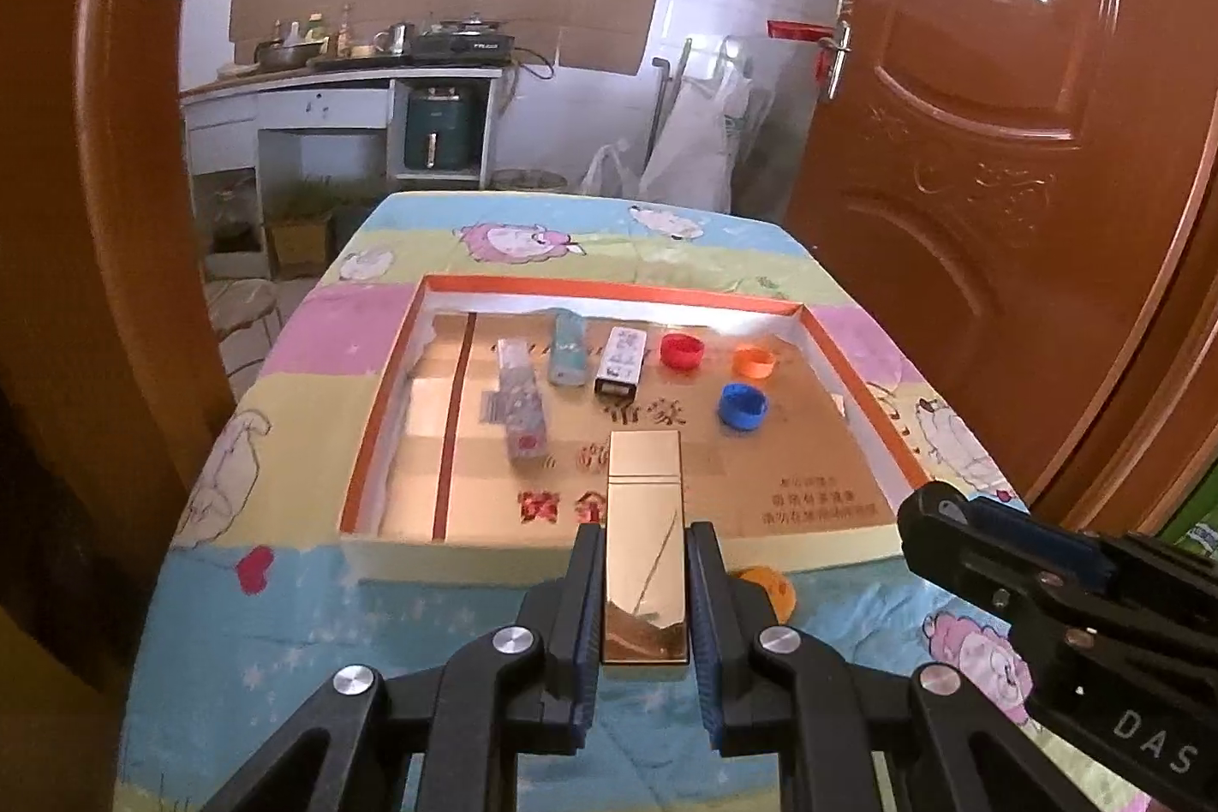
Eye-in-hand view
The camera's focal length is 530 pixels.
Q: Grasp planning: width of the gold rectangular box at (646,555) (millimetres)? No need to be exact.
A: 17 mm.
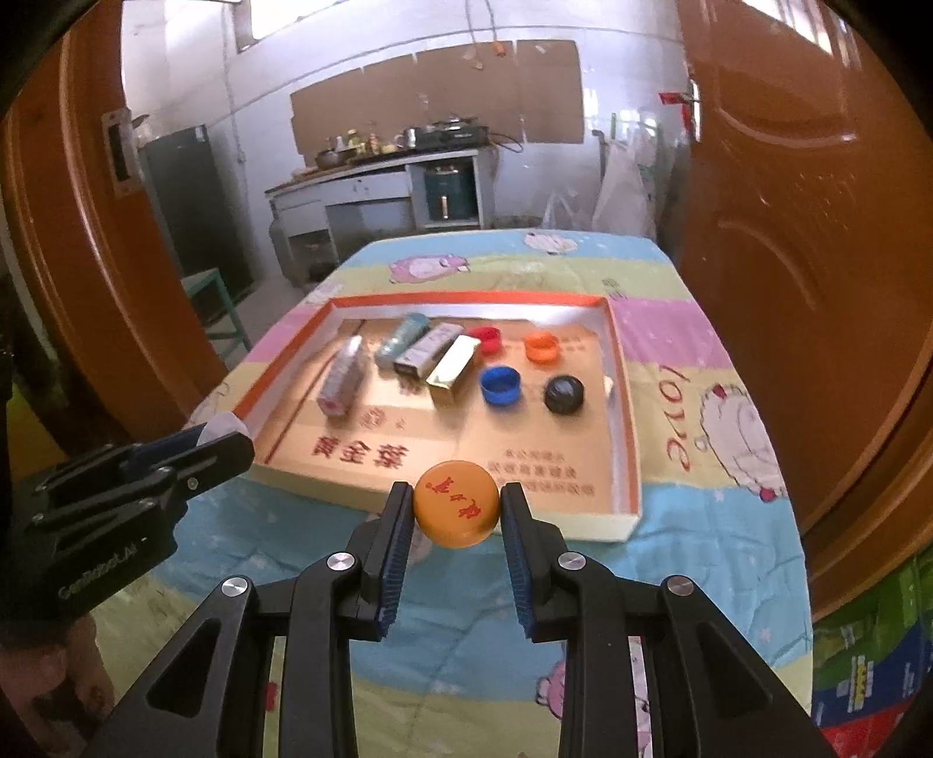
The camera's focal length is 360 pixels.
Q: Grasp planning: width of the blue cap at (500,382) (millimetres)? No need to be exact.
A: 29 mm.
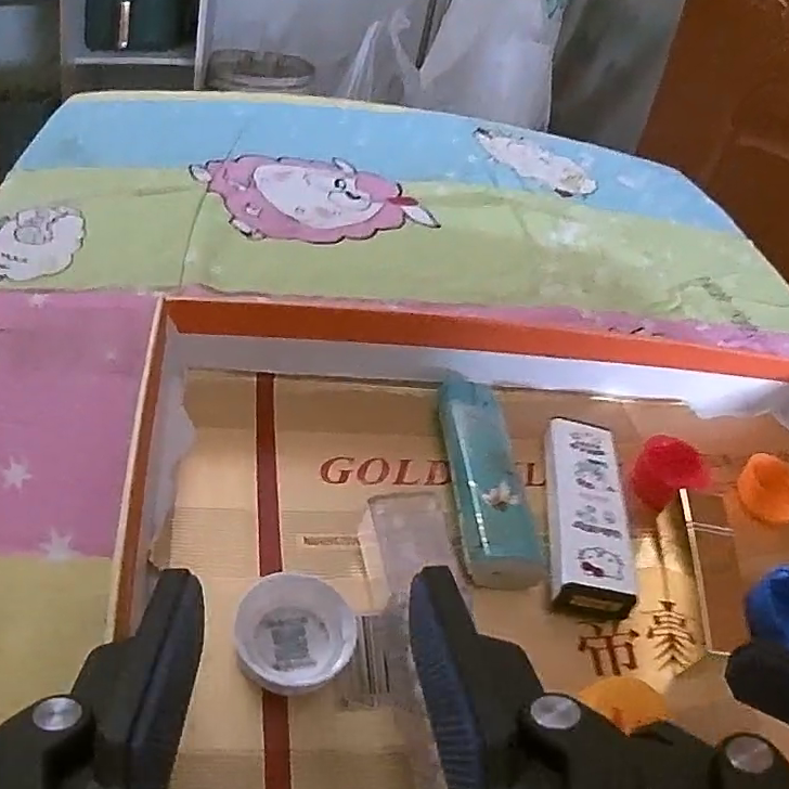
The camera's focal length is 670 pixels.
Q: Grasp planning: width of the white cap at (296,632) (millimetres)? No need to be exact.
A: 31 mm.
